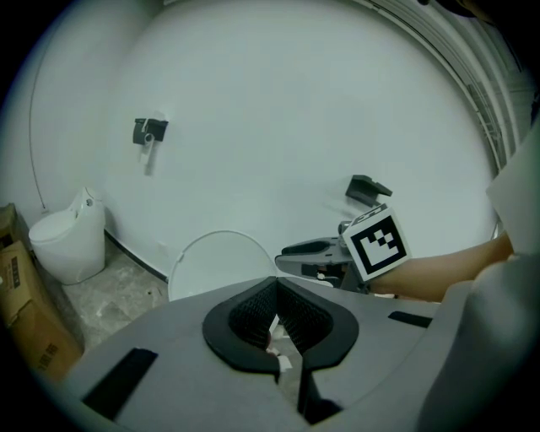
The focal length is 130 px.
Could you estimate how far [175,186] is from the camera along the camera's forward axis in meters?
0.558

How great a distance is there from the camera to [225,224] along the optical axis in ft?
1.948

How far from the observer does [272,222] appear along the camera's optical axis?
1.890 feet

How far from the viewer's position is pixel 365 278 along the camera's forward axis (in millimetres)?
119

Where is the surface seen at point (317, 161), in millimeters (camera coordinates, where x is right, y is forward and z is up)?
(182, 491, 223)

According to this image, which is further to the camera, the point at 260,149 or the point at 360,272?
the point at 260,149

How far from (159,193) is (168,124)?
0.381m

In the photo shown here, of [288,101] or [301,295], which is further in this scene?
[288,101]

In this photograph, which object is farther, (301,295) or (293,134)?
(293,134)

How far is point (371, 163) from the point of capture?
0.470 meters

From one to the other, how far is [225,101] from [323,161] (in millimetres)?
508

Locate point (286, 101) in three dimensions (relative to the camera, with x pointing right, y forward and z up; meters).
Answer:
(0.053, 0.426, 0.473)

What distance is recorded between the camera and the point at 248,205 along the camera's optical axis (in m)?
0.561

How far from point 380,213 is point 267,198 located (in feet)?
1.511

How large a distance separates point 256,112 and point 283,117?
11.6cm

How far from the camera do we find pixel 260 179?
527mm

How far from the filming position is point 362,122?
42.2cm
